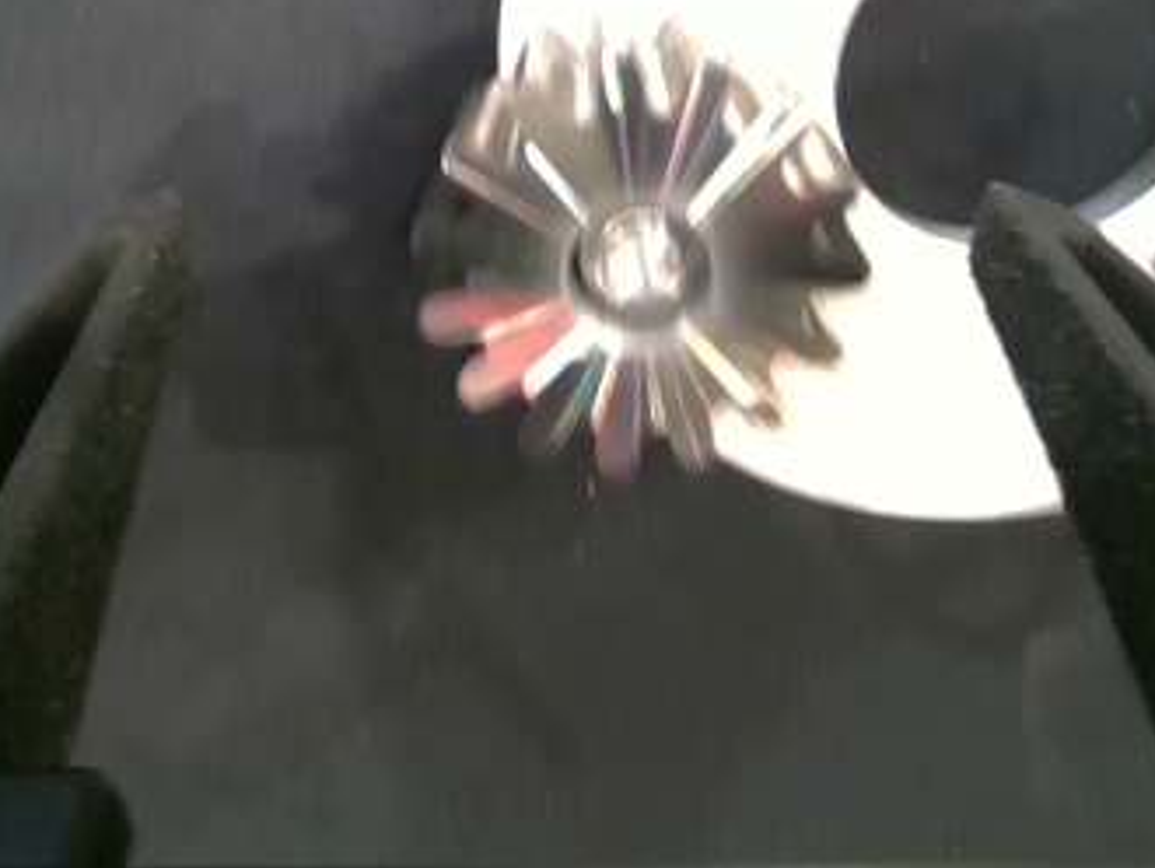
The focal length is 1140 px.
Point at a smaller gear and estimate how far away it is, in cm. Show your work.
Position in the image: (628, 222)
Edges: (449, 137), (799, 363)
Size in the image = sqrt((799 - 449)^2 + (363 - 137)^2) = 417 px
Actual size ≈ 4.9 cm
Depth = focal length * actual size / size in the image = 1140 * 4.9 / 417 = 13.4 cm
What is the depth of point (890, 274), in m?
0.163
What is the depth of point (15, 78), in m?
0.162
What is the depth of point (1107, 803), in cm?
20.9
